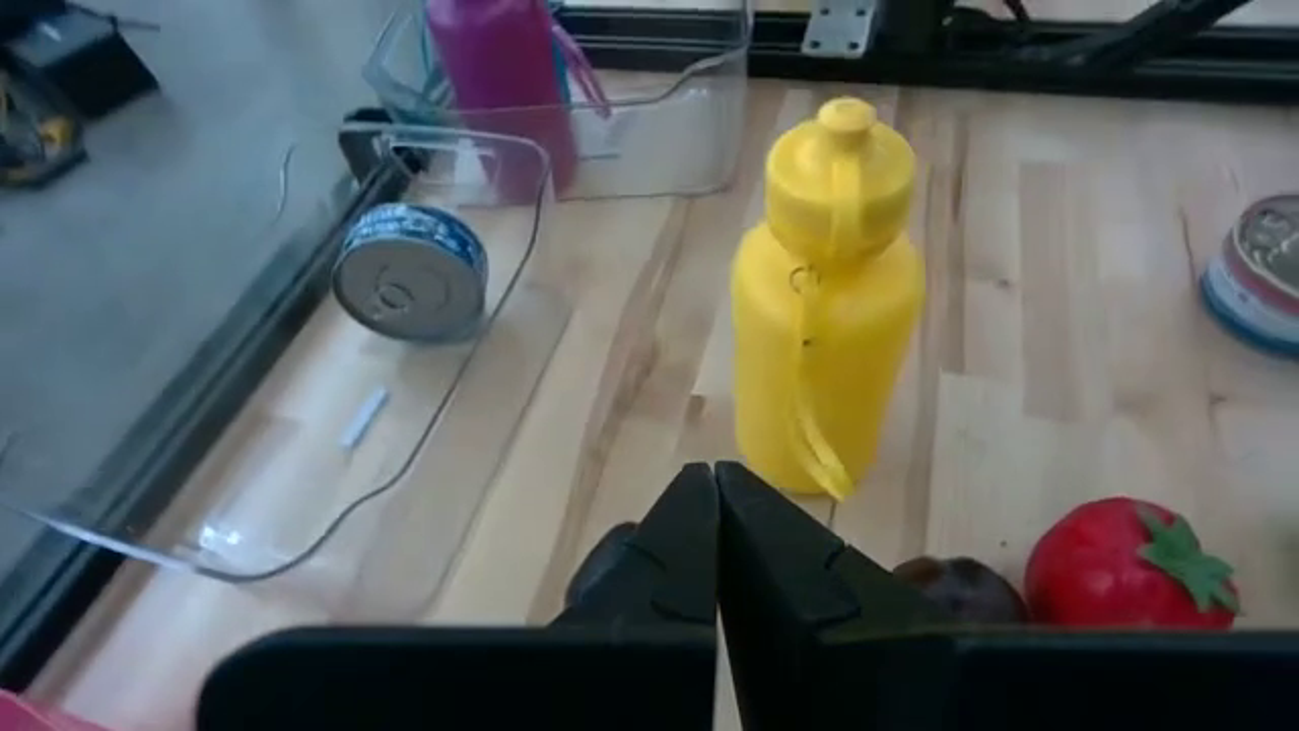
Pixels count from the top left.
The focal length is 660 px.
From this photo, how wide is the blue tin, in centimeters? -> 8.2cm
If I'm looking through this camera, how far away is the blue tin, in centimeters? -> 37.3cm
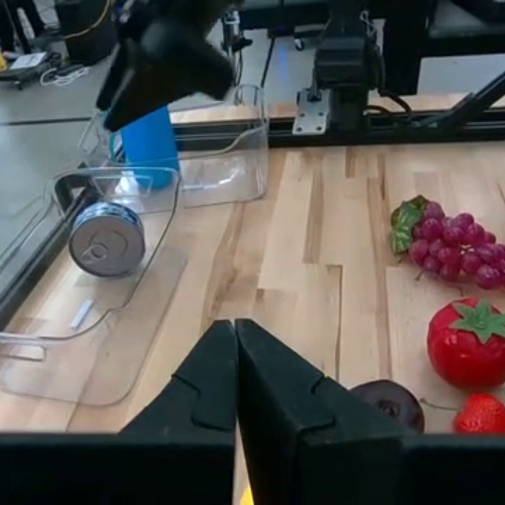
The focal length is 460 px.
From this photo, how wide is the can, in centimeters? -> 8.3cm
If I'm looking through this camera, how far away is the can, in centimeters? -> 51.3cm
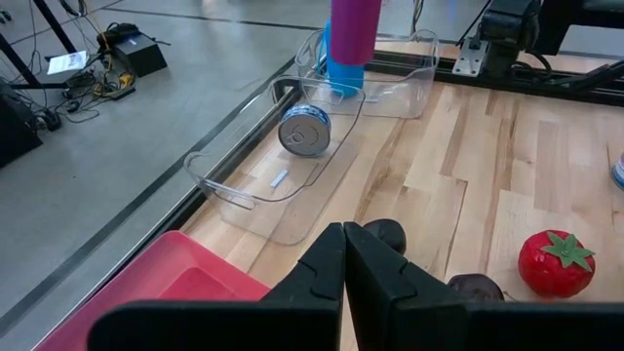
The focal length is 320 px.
From this photo, how wide is the small silver can, in centimeters? -> 8.6cm
If I'm looking through this camera, how far away is the small silver can, in centimeters? -> 50.9cm
